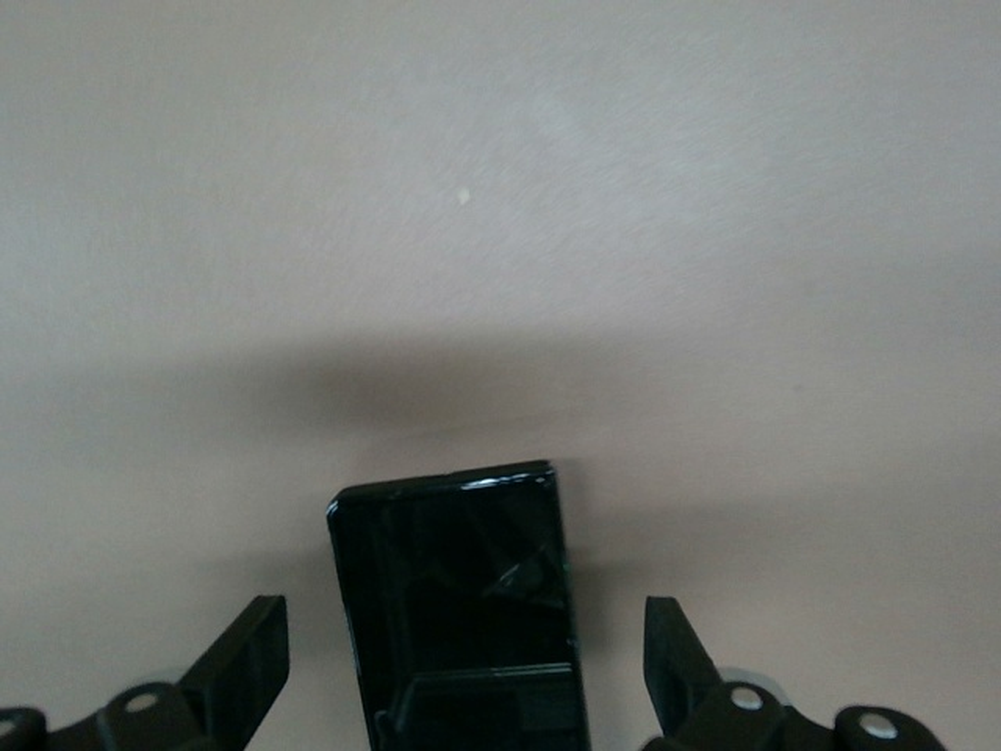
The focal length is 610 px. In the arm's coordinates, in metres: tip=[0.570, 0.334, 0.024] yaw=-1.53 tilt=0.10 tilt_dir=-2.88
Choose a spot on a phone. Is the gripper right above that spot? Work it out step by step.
Phone: pixel (454, 603)
Going straight down, the gripper lands at: (470, 568)
Error right in the image ≈ -0.005 m
Error up in the image ≈ -0.012 m
Image right, in the arm's axes = (cos(yaw), sin(yaw)) = (cos(-1.53), sin(-1.53)) = (0.041, -0.999)
Image up, in the arm's axes = (-sin(yaw), cos(yaw)) = (0.999, 0.041)
Move = error right × image right + error up × image up = -0.005 × (0.041, -0.999) + (-0.012) × (0.999, 0.041) = (-0.012, 0.005) m
Target = tip + move = (0.570, 0.334) + (-0.012, 0.005) = (0.558, 0.339) m
Length of the move = √((-0.012)² + 0.005²) = 0.013 m
Lined up (within 0.02 m)? 0.013 < 0.02, so yes
